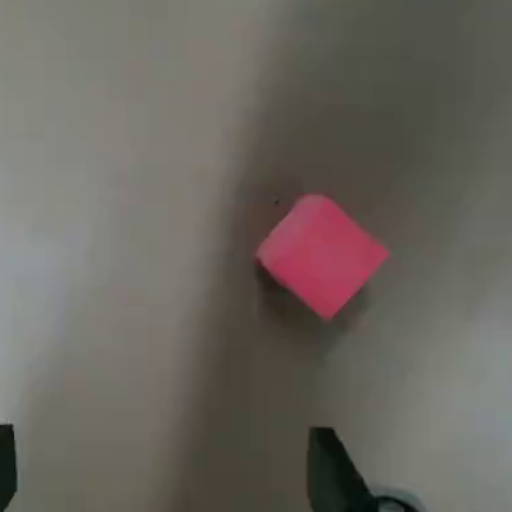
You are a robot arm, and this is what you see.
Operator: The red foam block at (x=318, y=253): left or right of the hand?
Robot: right
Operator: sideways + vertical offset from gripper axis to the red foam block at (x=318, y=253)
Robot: right: 3.6 inches / up: 1.6 inches
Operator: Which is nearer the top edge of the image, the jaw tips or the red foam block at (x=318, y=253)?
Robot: the red foam block at (x=318, y=253)
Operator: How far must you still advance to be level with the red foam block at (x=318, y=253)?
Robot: around 7.3 inches
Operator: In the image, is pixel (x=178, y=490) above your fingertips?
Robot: no
